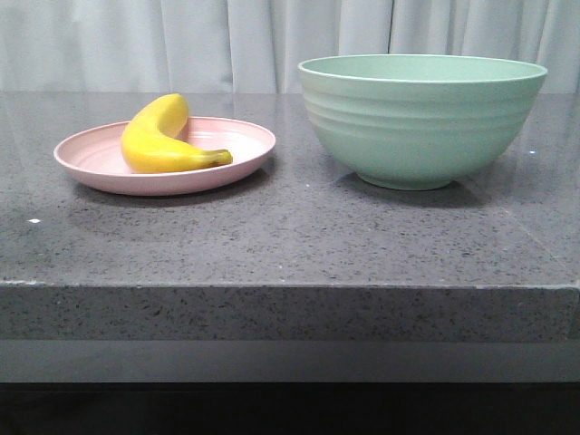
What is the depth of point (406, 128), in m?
0.31
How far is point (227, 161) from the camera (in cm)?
35.0
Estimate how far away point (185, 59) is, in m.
0.81
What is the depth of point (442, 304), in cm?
25.4
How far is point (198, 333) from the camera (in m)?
0.26
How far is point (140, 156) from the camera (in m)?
0.35
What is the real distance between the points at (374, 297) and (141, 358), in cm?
15.9
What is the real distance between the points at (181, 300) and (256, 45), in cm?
64.7
